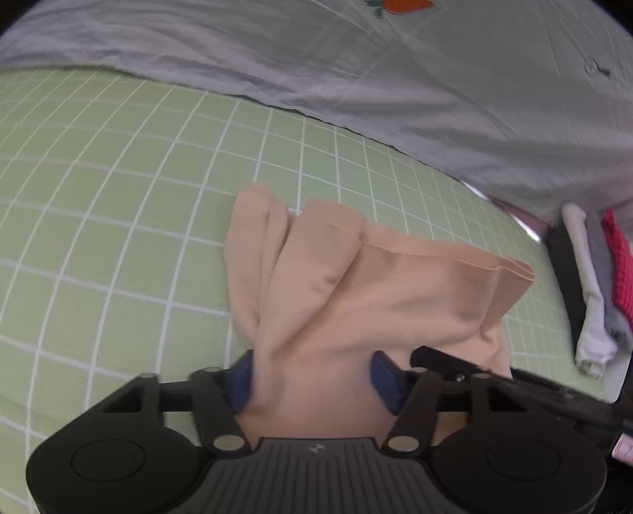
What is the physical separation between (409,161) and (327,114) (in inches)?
4.92

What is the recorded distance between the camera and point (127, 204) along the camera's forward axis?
0.168m

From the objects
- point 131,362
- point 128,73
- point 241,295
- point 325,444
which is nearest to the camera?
point 325,444

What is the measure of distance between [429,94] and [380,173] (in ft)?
0.472

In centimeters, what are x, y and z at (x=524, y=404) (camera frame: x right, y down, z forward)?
(6.4, 3.5, 7.0)

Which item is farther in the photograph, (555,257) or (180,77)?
(555,257)

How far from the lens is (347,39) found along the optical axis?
9.59 inches

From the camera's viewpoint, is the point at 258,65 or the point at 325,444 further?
the point at 258,65

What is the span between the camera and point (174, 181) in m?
0.192

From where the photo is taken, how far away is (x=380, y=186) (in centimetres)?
29.4

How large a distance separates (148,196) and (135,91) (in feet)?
0.528

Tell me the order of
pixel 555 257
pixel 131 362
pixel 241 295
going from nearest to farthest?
pixel 131 362 → pixel 241 295 → pixel 555 257

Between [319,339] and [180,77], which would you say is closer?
[319,339]

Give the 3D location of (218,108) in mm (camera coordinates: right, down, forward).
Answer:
(-98, -184, 247)

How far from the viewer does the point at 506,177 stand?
39.1 centimetres

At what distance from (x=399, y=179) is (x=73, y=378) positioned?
35.4cm

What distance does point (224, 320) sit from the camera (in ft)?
0.551

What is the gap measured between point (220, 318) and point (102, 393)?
0.083m

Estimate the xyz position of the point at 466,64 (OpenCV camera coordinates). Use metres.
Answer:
(0.188, -0.282, 0.252)

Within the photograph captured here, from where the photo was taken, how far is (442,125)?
0.338 meters

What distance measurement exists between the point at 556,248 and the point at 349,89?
1.743 ft

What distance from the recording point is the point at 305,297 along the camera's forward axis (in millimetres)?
152

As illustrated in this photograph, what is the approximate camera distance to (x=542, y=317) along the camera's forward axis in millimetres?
361
